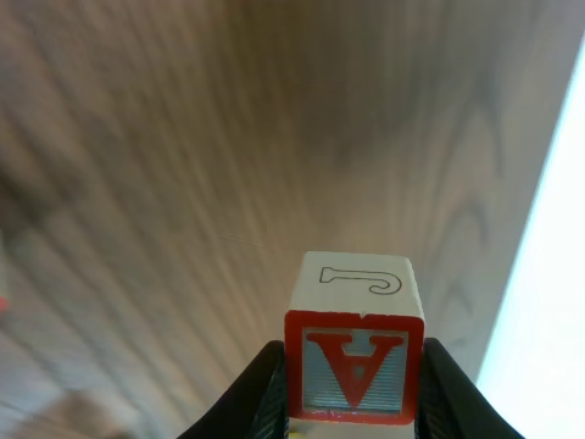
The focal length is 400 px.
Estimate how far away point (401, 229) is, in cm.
24.8
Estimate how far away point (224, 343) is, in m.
0.204
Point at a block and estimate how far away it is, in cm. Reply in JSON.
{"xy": [354, 316], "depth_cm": 8.2}
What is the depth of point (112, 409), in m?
0.180
